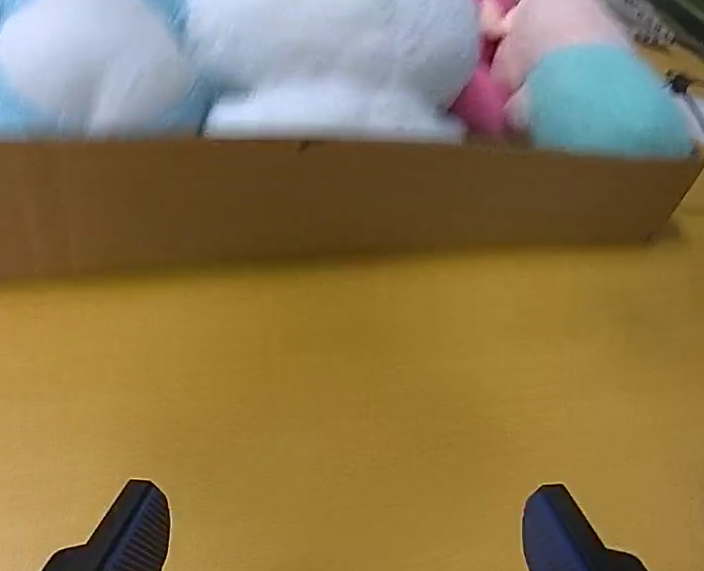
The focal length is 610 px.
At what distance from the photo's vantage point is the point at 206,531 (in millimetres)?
210

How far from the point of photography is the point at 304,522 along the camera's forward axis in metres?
0.222

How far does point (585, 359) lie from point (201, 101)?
241 mm

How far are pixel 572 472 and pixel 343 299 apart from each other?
0.139 meters

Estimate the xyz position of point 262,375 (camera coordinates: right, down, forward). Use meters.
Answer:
(-0.039, 0.039, 0.262)

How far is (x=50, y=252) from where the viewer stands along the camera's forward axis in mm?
255

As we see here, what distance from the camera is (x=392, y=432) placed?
0.257 m

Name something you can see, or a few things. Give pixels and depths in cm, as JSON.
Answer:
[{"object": "yellow table", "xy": [341, 365], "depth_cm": 27.4}]

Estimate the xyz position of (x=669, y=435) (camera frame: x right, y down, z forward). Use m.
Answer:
(0.171, 0.078, 0.288)

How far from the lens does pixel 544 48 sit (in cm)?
35.6

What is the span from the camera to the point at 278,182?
0.846ft

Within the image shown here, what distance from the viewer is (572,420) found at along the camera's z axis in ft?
0.924

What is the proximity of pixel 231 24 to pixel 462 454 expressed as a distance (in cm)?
22.7

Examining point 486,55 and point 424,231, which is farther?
point 486,55

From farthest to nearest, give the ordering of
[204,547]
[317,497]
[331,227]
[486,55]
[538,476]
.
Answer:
[486,55], [331,227], [538,476], [317,497], [204,547]

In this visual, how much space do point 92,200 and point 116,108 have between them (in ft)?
0.148

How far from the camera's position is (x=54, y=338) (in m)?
0.249

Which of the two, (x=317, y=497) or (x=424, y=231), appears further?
(x=424, y=231)
